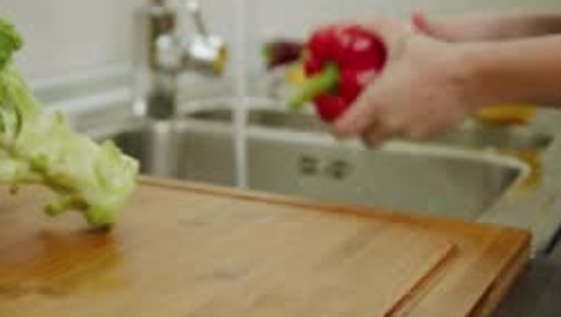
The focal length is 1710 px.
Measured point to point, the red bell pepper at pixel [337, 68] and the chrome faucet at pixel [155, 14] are 0.3 m apart.
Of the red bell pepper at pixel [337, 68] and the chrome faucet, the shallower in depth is the red bell pepper.
